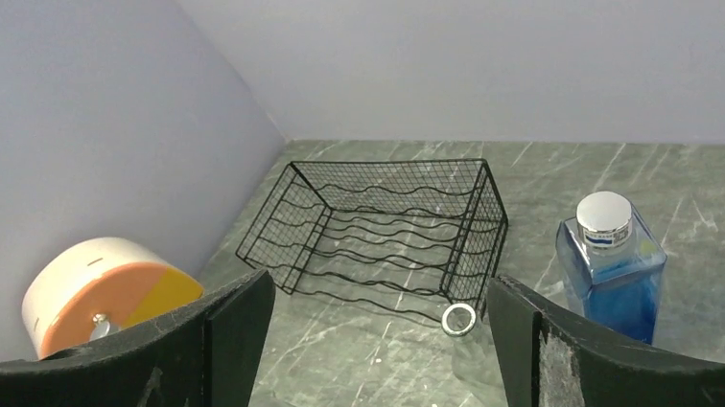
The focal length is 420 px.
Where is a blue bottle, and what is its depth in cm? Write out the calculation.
Pixel: (611, 256)
Edge pixels: (557, 257), (661, 272)
Apparent size = √((661 - 557)² + (272 - 257)²) = 105 px
Real size ≈ 7.3 cm
Distance from the camera = focal length × real size / apparent size = 420 × 7.3 / 105 = 29.2 cm
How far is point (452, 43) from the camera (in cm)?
65.2
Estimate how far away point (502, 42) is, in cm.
61.6
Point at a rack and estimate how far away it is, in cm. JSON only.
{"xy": [387, 225], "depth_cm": 77.1}
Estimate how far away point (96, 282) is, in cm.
60.3
